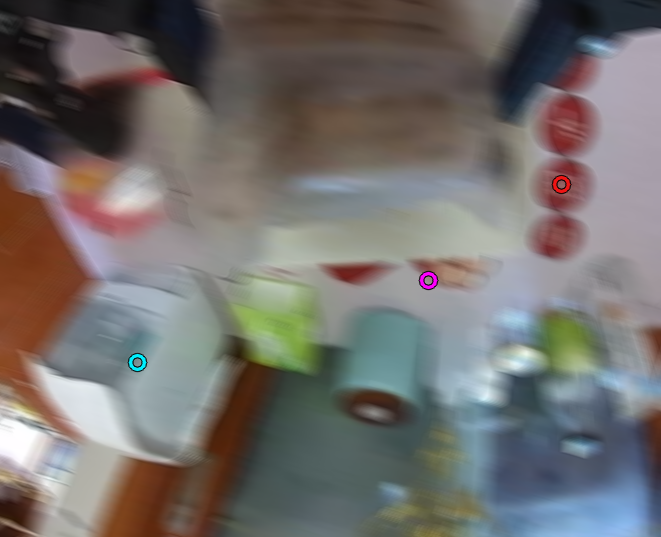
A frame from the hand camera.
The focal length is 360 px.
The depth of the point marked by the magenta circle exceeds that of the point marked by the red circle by 5.2 inches.
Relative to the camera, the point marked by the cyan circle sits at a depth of 16.1 inches.
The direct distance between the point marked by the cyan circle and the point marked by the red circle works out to 21.1 inches.
